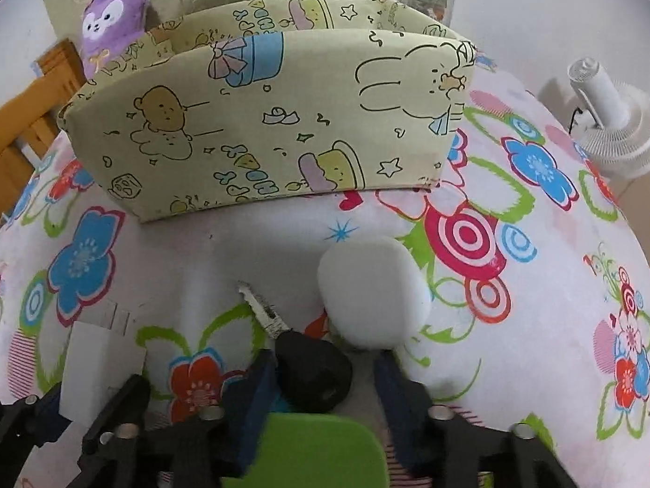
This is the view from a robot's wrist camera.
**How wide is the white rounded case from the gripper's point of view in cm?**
4.5cm.

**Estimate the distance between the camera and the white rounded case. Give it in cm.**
11.7cm.

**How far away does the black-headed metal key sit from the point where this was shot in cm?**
11.2cm.

